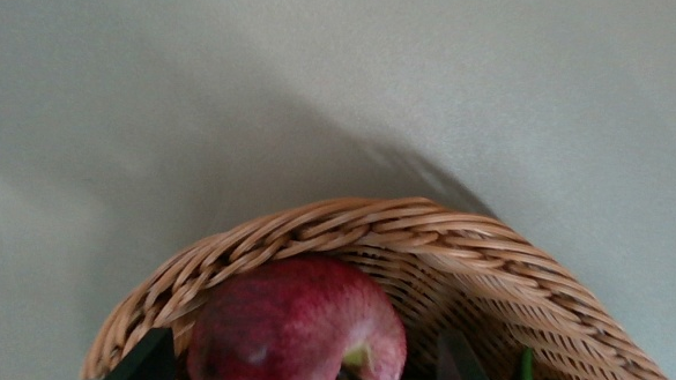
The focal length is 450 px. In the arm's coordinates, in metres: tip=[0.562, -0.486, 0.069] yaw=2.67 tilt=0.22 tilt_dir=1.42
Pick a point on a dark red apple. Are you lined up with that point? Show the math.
Dark red apple: pixel (296, 360)
Where the gripper would land: (306, 355)
Error right in the picture ~ -0.002 m
Error up in the picture ~ 0.016 m
Picture right, in the arm's axes = (cos(yaw), sin(yaw)) = (cos(2.67), sin(2.67)) = (-0.891, 0.454)
Picture up, in the arm's axes = (-sin(yaw), cos(yaw)) = (-0.454, -0.891)
Move = error right * picture right + error up * picture up = -0.002 * (-0.891, 0.454) + 0.016 * (-0.454, -0.891) = (-0.005, -0.015) m
Target = tip + move = (0.562, -0.486) + (-0.005, -0.015) = (0.557, -0.501) m
Length of the move = sqrt((-0.005)**2 + (-0.015)**2) = 0.016 m
Lined up (within 0.02 m)? 0.016 < 0.02, so yes
